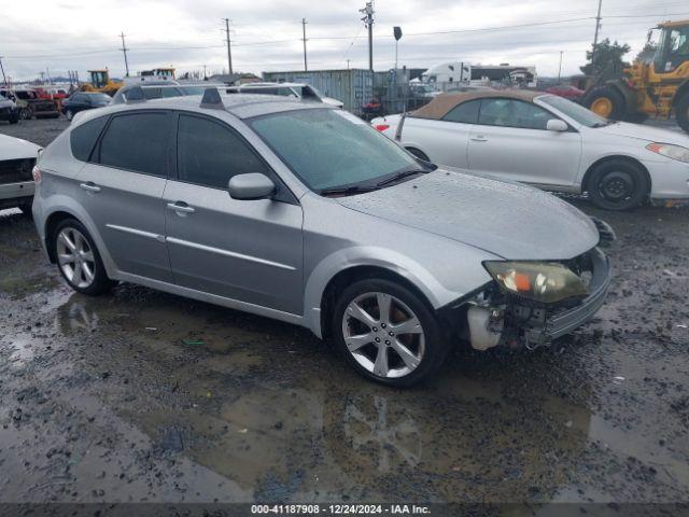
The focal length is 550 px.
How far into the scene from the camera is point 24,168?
7230 mm

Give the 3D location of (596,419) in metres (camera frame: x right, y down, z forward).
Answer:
(1.39, 0.89, 3.00)

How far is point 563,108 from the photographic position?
747 centimetres

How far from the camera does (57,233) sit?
475 centimetres

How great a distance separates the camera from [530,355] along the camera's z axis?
366 cm

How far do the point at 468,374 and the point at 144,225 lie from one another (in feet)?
8.31

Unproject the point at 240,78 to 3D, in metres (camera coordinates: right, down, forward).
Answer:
(-5.89, -10.23, 30.94)

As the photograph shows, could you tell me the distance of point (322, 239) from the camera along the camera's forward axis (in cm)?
327

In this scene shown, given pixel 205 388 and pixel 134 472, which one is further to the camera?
pixel 205 388

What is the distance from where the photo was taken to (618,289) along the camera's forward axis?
480 centimetres

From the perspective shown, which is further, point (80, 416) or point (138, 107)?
point (138, 107)

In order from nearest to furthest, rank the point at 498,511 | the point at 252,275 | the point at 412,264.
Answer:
the point at 498,511 < the point at 412,264 < the point at 252,275

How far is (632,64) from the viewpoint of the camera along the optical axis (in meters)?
15.9

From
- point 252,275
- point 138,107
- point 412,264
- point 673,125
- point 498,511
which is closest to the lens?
point 498,511

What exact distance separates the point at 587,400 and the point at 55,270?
5.13 metres

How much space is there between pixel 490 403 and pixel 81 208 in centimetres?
346

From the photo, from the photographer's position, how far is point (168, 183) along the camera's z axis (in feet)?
12.8

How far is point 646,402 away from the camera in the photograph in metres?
3.14

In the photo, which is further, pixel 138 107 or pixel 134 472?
pixel 138 107

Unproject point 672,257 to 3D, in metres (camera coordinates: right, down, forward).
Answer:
(3.35, -0.01, 5.57)

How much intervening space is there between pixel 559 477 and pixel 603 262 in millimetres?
1637

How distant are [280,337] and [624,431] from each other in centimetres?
227

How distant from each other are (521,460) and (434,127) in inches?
237
